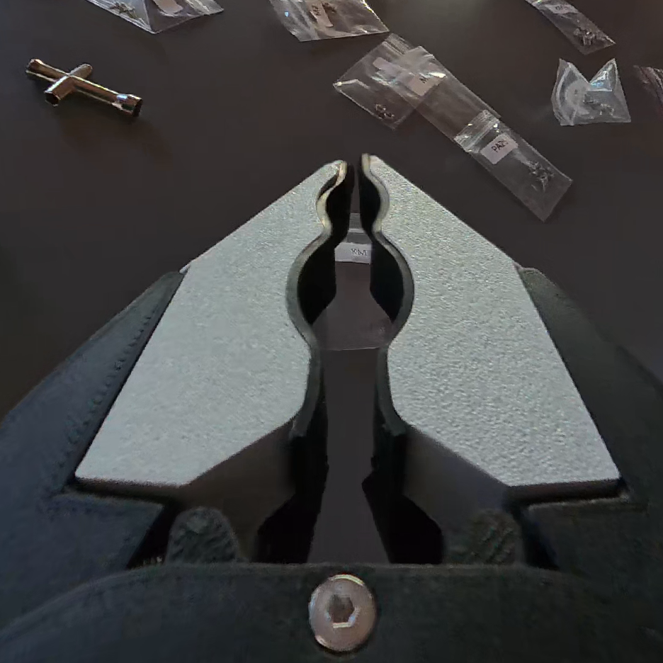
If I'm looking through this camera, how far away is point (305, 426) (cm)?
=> 7.6 cm
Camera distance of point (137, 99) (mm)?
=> 223 mm
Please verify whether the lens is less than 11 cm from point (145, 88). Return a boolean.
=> false
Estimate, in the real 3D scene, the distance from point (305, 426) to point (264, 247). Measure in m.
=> 0.038 m
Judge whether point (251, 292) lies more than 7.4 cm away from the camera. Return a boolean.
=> true
